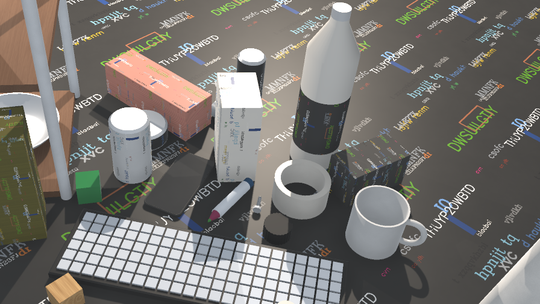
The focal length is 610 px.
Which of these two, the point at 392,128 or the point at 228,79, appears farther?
the point at 392,128

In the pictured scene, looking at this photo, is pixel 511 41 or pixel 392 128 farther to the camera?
pixel 511 41

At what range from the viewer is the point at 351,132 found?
3.944ft

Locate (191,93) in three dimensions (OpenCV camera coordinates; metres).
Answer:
(-0.145, -0.109, 1.129)

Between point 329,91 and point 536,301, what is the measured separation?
21.89 inches

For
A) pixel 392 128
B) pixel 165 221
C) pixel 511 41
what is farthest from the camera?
pixel 511 41

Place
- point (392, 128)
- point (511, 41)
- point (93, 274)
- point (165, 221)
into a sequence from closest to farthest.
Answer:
point (93, 274) < point (165, 221) < point (392, 128) < point (511, 41)

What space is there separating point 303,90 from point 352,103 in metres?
0.28

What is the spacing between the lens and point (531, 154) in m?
1.21

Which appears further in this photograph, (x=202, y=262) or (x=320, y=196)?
(x=320, y=196)

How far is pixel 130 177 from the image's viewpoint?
1030 millimetres

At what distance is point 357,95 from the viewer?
1.29 m

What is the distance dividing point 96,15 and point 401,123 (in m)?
0.74

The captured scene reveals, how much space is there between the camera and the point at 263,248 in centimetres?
95.0

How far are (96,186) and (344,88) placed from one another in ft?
1.42

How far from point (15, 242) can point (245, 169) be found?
1.262 ft

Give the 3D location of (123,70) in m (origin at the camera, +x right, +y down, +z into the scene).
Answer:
(-0.280, -0.156, 1.160)

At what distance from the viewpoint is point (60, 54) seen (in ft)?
4.25

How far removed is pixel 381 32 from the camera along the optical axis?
58.68 inches

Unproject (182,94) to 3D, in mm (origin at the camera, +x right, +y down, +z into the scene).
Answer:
(-162, -106, 1123)

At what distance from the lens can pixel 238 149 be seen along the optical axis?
102.0cm

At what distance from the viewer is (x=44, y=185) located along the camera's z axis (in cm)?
100.6

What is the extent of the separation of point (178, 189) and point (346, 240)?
296 mm
